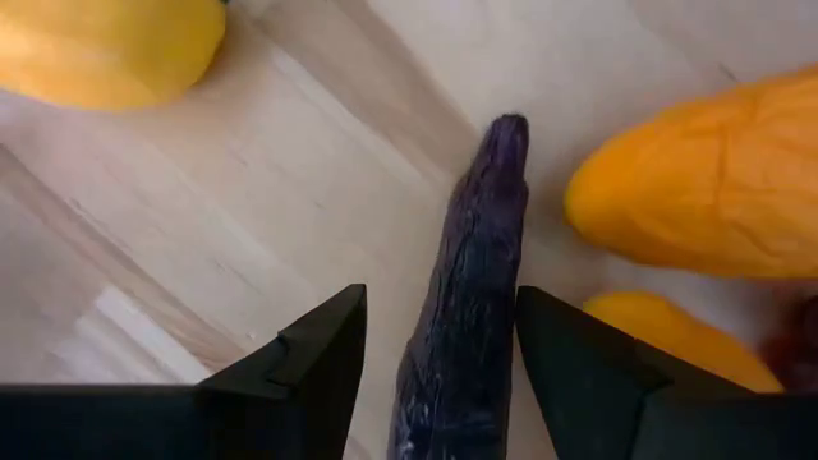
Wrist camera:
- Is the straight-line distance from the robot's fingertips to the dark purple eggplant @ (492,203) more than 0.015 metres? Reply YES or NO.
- YES
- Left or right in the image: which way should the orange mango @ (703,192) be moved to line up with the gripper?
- left
